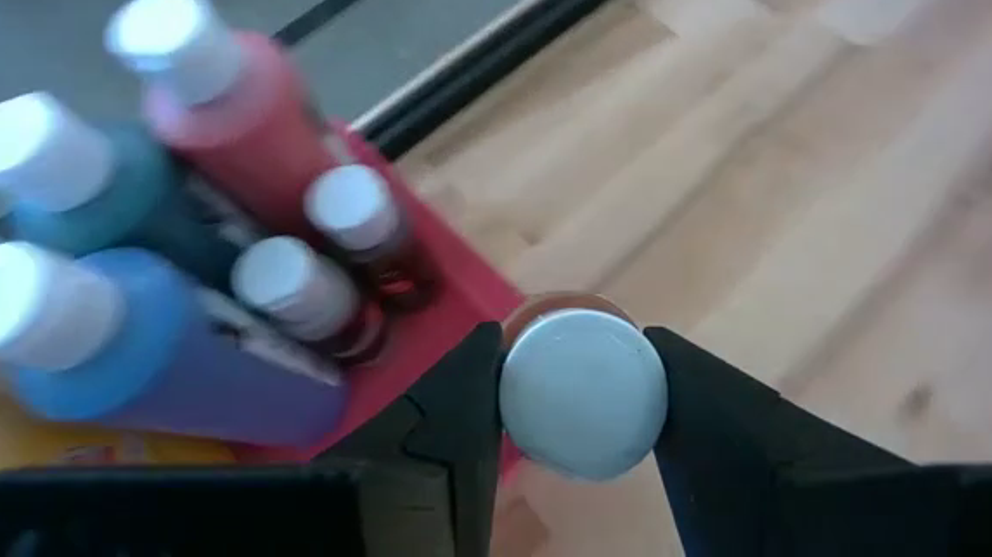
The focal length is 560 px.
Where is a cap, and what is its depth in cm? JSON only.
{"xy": [38, 153], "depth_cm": 15.0}
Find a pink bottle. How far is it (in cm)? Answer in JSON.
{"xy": [231, 116], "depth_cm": 17.9}
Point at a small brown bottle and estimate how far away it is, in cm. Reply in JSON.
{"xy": [354, 211], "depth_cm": 20.5}
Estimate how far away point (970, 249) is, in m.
0.281
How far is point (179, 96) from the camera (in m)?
0.173
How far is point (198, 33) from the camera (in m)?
0.162
